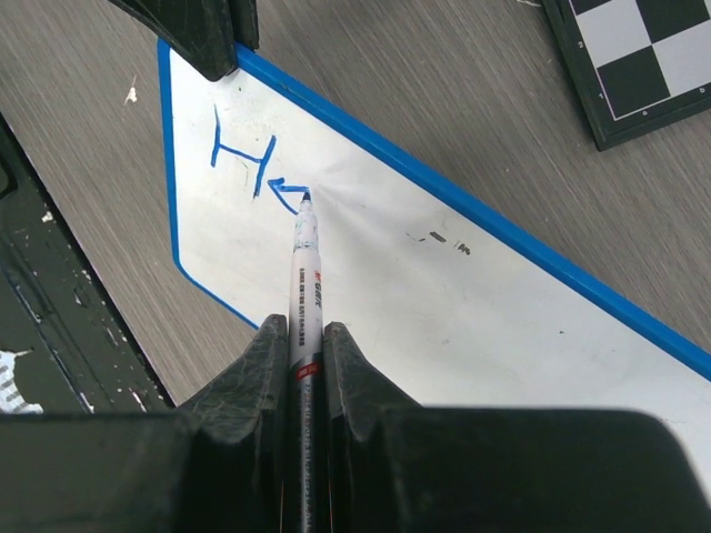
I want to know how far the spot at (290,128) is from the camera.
17.7 cm
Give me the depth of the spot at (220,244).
27.4 cm
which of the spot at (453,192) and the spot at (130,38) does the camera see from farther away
the spot at (130,38)
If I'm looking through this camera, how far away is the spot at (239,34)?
16.6 cm
